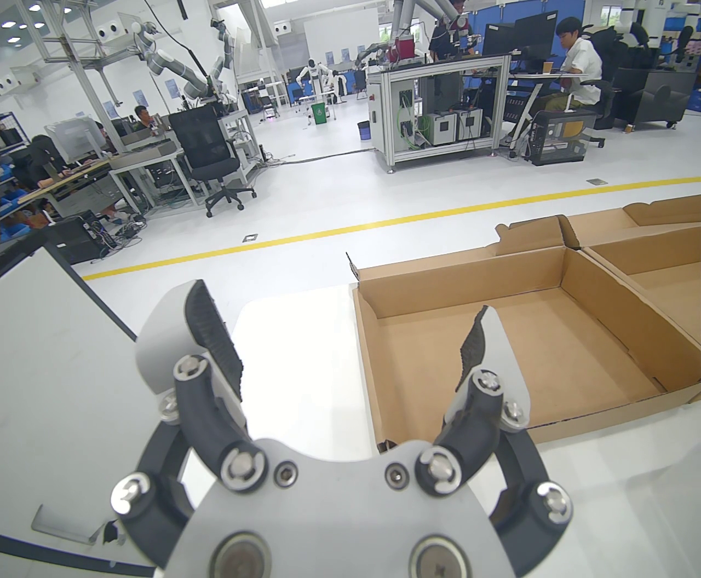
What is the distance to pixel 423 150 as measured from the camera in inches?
109.31

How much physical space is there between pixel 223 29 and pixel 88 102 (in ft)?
6.98

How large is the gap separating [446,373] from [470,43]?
142.22 inches

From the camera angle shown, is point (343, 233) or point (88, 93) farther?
point (88, 93)

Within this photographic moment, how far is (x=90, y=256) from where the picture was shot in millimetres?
2613

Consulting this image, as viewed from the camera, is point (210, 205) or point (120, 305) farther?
point (210, 205)

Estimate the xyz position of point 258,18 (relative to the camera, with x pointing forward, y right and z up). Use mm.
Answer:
(4705, -1602, 5321)

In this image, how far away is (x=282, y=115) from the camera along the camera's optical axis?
5925 millimetres

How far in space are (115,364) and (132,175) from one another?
3.87 meters

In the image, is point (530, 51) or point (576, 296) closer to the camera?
point (576, 296)

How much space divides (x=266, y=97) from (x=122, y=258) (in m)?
5.32

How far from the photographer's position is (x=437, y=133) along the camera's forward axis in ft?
8.81

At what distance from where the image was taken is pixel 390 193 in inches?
97.60

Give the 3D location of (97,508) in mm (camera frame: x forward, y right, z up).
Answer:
(349, -366, -324)

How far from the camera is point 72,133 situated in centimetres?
269.8

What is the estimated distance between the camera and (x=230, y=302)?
1.68 metres

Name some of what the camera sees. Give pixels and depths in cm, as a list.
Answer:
- white desk [295,350]: 39.6 cm
- open cardboard box [614,323]: 30.4 cm
- black office chair [214,159]: 280.9 cm

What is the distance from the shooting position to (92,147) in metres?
2.97
